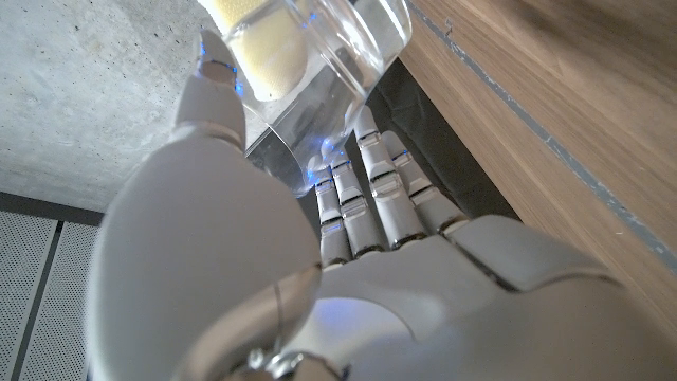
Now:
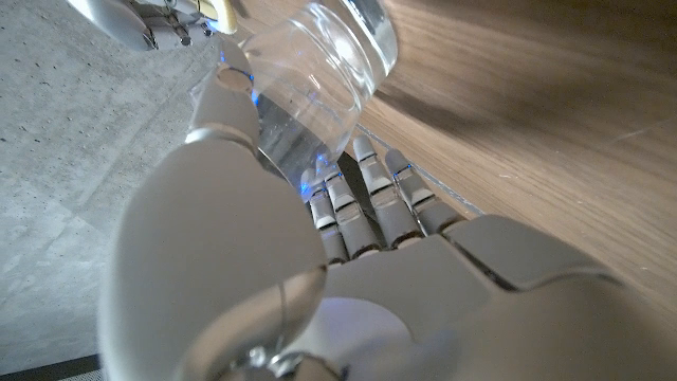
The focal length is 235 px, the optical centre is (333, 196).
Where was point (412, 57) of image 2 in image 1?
out of view
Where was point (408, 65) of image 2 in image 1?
out of view
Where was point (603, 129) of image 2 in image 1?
out of view
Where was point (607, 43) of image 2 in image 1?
out of view
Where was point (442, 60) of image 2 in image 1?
out of view
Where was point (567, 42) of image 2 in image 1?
out of view
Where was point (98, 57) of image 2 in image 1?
out of view
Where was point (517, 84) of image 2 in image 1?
out of view
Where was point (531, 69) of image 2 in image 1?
out of view
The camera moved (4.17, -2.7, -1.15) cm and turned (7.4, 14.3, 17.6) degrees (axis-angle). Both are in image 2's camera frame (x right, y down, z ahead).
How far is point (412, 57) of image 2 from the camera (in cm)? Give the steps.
Same point in image 1: out of view, so can't triangulate
Depth ~ 14.5 cm
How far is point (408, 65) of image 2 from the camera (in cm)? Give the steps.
Same point in image 1: out of view, so can't triangulate
Depth ~ 15.3 cm
